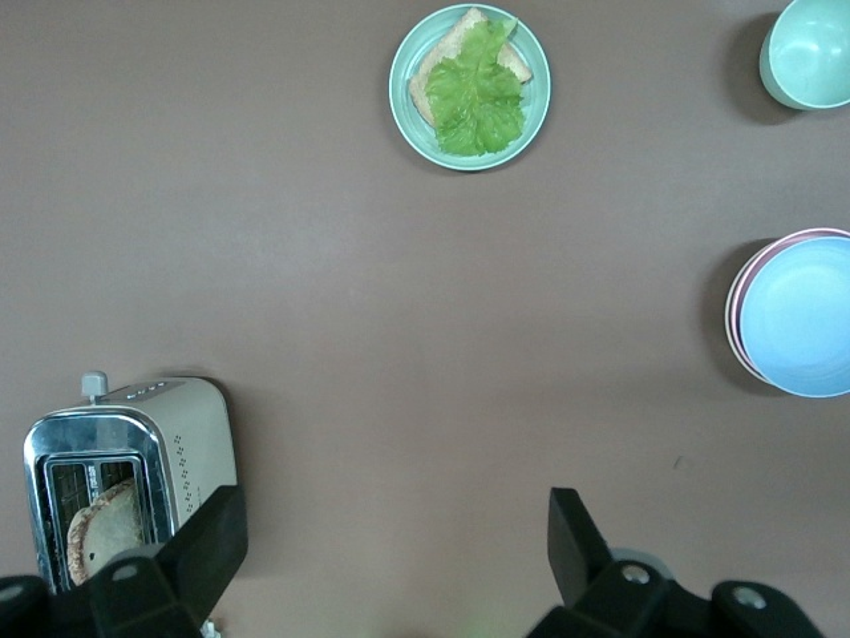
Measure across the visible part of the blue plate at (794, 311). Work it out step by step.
Actual size ≈ 19.0 cm
Edge pixels: (794, 245), (794, 394)
Size in pixels = 394 - 245 = 149 px
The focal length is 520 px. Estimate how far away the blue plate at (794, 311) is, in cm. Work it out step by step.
Depth = focal length * actual size / size in pixels = 520 * 19.0 / 149 = 66.3 cm
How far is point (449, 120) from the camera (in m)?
0.641
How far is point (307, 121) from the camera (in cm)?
66.6
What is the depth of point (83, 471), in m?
0.552
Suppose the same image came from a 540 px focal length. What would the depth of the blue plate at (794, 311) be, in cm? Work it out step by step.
Depth = focal length * actual size / size in pixels = 540 * 19.0 / 149 = 68.9 cm
